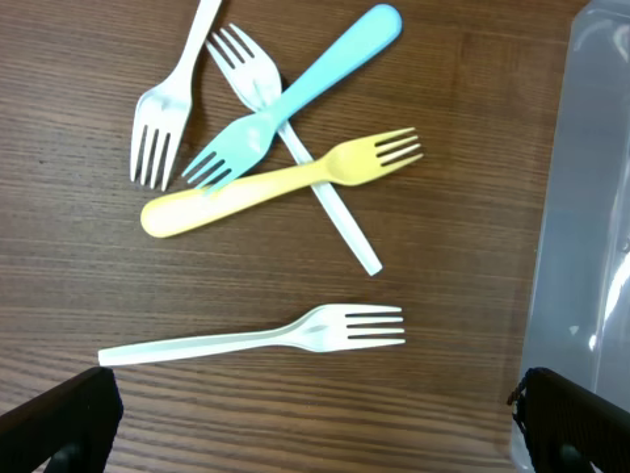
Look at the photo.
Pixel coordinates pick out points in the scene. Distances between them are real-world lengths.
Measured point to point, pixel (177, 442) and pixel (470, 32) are 0.30 m apart.
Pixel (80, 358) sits 0.23 m from the camera.
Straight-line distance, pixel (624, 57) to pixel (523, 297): 0.17 m.
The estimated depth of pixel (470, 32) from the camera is 0.26 m.
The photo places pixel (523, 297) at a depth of 0.25 m.
